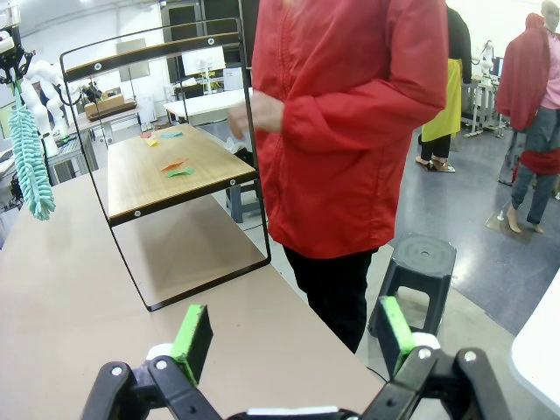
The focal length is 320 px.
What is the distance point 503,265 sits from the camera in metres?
1.53

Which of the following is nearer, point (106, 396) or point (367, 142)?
point (106, 396)

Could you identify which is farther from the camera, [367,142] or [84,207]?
[84,207]

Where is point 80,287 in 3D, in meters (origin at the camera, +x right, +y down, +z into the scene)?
(-0.361, 0.123, 0.476)

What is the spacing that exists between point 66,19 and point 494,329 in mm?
7260

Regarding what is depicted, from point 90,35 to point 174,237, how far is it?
632.5 centimetres

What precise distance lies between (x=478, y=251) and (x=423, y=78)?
168.6 cm

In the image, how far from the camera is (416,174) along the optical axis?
2708mm

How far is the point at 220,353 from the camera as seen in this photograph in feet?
1.18

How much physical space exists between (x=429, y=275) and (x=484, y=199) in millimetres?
1657

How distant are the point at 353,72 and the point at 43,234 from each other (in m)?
0.80

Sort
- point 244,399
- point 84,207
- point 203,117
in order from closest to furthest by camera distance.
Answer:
point 244,399
point 84,207
point 203,117

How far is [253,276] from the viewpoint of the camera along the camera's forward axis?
0.48m

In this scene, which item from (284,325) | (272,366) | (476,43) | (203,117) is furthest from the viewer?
(476,43)

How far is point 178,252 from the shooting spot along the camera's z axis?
550mm

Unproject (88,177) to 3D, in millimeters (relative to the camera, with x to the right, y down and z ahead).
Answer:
(-673, -146, 954)

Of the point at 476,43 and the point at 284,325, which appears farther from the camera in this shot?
the point at 476,43

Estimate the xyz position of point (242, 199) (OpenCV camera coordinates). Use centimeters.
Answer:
(-29.7, -15.4, 243.6)

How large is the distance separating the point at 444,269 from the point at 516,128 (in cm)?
124.7

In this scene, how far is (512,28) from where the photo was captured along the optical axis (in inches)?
127.63

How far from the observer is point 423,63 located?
1.266 ft

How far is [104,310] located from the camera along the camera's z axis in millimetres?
428

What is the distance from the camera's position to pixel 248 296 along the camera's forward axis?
44.5 cm
